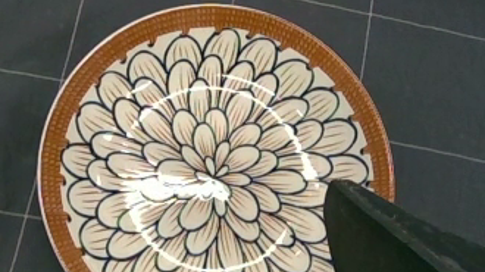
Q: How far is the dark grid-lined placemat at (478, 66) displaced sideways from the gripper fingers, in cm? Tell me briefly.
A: From here, 21.4 centimeters right.
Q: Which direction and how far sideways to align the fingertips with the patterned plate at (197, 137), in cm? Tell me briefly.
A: I'd say 1.8 centimeters right.
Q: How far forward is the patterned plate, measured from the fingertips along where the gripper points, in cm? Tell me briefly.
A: Roughly 13.9 centimeters ahead of the tips.
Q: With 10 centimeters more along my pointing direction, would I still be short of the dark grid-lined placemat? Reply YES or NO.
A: YES
